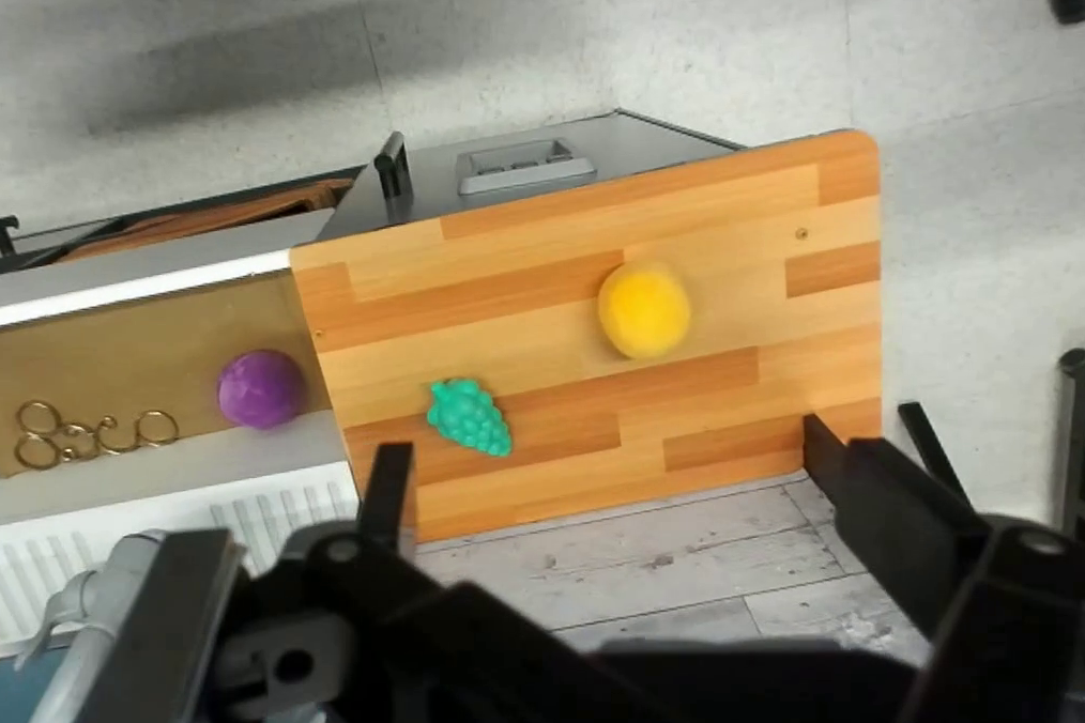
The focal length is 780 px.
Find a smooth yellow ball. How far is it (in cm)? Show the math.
Location: (641, 303)
Endpoints: (627, 264), (660, 355)
Size in pixels = sqrt((660 - 627)^2 + (355 - 264)^2) = 97 px
Actual size: about 6.3 cm
Distance = focal length * actual size / size in pixels = 780 * 6.3 / 97 = 50.7 cm
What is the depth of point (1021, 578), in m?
0.11
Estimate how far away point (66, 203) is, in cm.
105.6
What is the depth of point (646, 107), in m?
1.04
